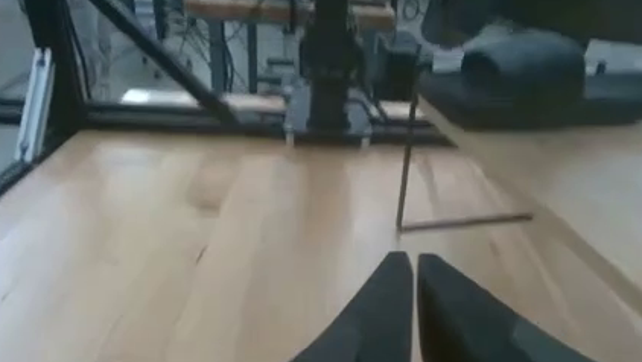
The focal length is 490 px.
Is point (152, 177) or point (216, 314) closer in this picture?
point (216, 314)

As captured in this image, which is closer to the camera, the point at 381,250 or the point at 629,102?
the point at 629,102

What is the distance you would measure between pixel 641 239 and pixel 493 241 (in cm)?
26.0

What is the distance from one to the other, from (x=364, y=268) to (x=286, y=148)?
0.949 feet

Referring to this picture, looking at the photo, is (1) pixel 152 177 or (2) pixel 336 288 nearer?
(2) pixel 336 288

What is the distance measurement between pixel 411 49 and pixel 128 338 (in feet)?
7.417

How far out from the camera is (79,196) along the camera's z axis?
57.3cm

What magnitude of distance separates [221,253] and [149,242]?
73 millimetres

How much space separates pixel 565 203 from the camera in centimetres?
29.0

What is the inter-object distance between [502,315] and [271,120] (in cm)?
68.1

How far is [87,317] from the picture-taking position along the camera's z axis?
40.2 centimetres

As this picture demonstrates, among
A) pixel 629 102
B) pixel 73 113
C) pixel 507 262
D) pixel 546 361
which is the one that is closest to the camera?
pixel 546 361

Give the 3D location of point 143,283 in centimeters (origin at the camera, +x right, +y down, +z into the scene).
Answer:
(-15.3, 9.0, 44.2)

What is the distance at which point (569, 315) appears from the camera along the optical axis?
1.354ft

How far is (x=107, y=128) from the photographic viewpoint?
745 millimetres

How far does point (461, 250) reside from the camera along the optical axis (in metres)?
0.498

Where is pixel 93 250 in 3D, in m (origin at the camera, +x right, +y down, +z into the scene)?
(-0.212, 0.066, 0.482)

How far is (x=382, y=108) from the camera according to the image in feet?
2.532

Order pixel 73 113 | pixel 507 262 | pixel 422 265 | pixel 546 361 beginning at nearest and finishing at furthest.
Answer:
1. pixel 546 361
2. pixel 422 265
3. pixel 507 262
4. pixel 73 113

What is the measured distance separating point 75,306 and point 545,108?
409 mm

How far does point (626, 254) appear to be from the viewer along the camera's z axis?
0.794ft

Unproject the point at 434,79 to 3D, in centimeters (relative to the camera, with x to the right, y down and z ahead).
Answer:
(9.4, -8.2, 40.7)

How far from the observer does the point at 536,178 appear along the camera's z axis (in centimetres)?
31.9
